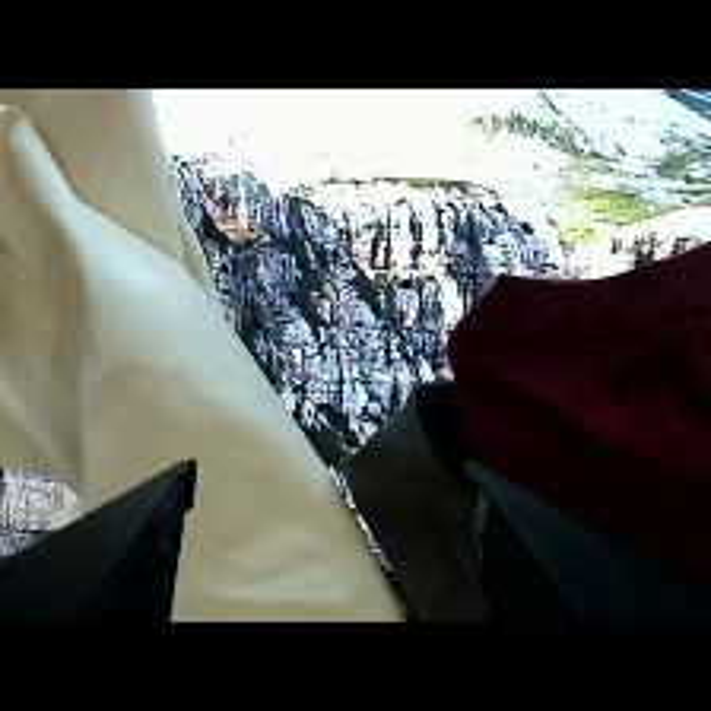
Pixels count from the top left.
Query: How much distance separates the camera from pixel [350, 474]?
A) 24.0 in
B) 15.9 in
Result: B)
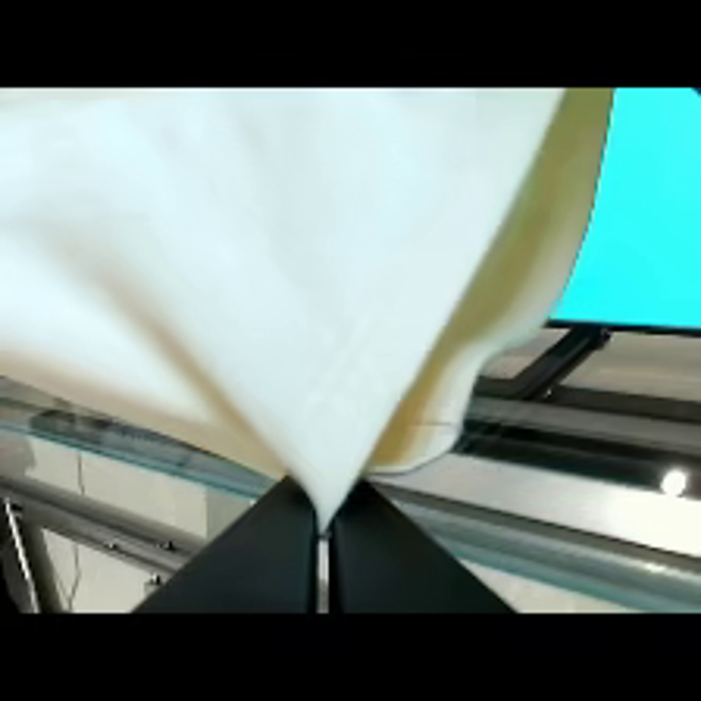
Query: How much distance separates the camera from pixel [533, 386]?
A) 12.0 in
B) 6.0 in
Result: A)
